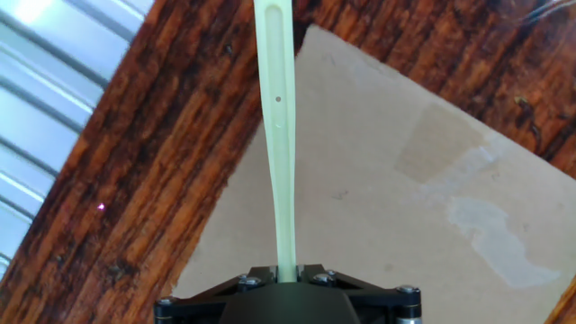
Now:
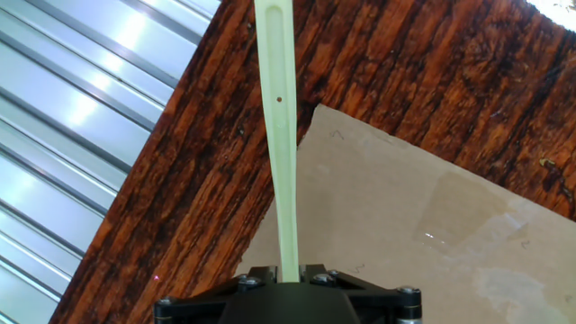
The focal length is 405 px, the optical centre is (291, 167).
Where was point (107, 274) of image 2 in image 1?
[84, 194]
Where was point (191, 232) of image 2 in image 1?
[174, 155]
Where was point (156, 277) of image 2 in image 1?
[137, 199]
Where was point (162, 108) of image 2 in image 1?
[141, 16]
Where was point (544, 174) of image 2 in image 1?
[517, 111]
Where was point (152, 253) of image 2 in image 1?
[133, 174]
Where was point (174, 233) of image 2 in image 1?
[156, 154]
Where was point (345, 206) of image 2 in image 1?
[332, 134]
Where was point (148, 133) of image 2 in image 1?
[126, 43]
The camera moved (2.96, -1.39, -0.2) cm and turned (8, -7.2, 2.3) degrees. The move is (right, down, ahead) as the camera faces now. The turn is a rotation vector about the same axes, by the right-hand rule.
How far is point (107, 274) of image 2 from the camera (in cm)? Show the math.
Match in image 1: (84, 194)
Lens distortion: small
Corrected for the turn = (84, 194) rotated by (-8, 7.2, -2.3) degrees = (144, 256)
Parallax in x = 144 - 107 = 37 px
Pixels from centre = 144 - 291 = -147 px
Depth = (focal length × move right - pixels from centre × move ahead) / parallax = (405 × 2.96 - (-147) × (-0.2)) / 37 = (1198.8 - 29.4) / 37 = 1169.4 / 37 = 31.6 cm
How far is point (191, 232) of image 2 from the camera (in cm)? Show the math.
Match in image 1: (174, 155)
Lens distortion: small
Corrected for the turn = (174, 155) rotated by (-8, 7.2, -2.3) degrees = (228, 215)
Parallax in x = 228 - 191 = 37 px
Pixels from centre = 228 - 291 = -63 px
Depth = (focal length × move right - pixels from centre × move ahead) / parallax = (405 × 2.96 - (-63) × (-0.2)) / 37 = (1198.8 - 12.6) / 37 = 1186.2 / 37 = 32.1 cm
